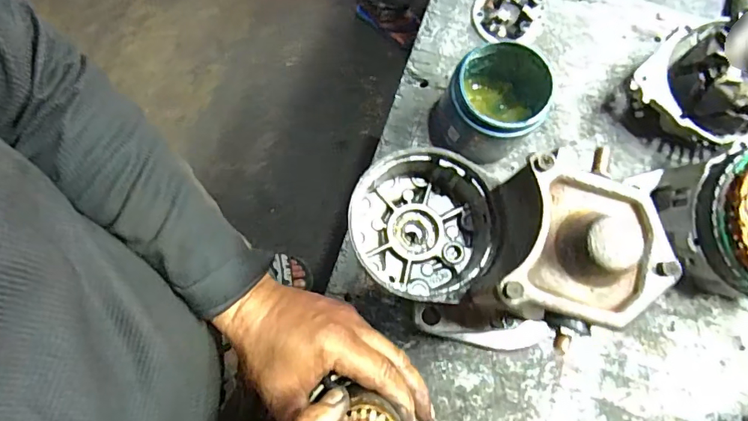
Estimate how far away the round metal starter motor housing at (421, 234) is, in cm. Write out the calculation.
Edge pixels: (420, 147), (420, 302)
Actual size ≈ 9.8 cm
Size in pixels = 302 - 147 = 155 px
Focal length ≈ 470 px
Distance = focal length × actual size / size in pixels = 470 × 9.8 / 155 = 29.7 cm
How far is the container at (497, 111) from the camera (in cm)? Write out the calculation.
Edge pixels: (528, 46), (464, 157)
Actual size ≈ 12.4 cm
Size in pixels = √((528 - 464)² + (157 - 46)²) = 128 px
Distance = focal length × actual size / size in pixels = 470 × 12.4 / 128 = 45.5 cm
